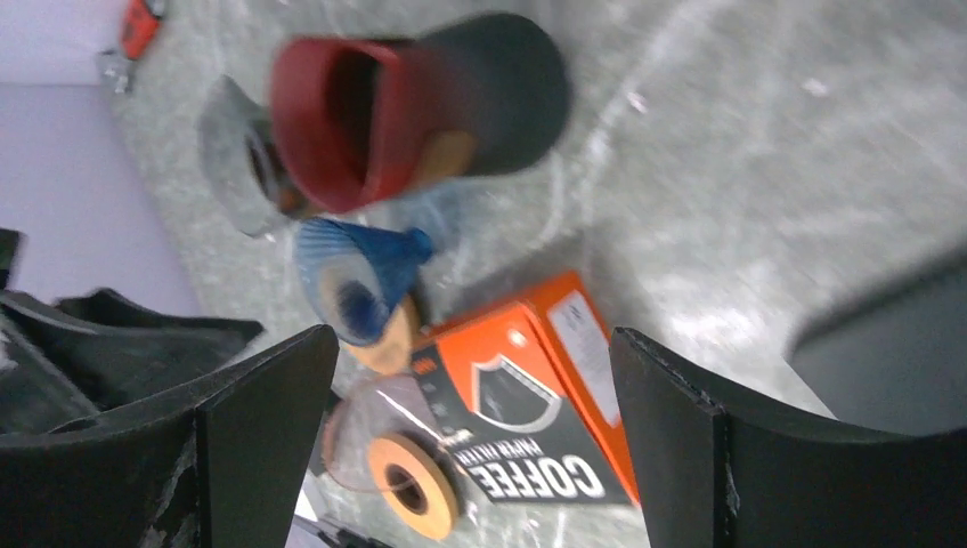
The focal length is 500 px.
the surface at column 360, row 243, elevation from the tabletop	7 centimeters
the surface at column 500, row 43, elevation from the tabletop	4 centimeters
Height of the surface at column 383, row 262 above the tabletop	6 centimeters
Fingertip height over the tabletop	16 centimeters
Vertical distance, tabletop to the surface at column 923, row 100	0 centimeters
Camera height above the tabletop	25 centimeters
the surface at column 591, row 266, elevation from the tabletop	0 centimeters
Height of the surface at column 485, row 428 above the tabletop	6 centimeters
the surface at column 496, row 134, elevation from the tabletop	5 centimeters
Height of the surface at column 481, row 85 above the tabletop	6 centimeters
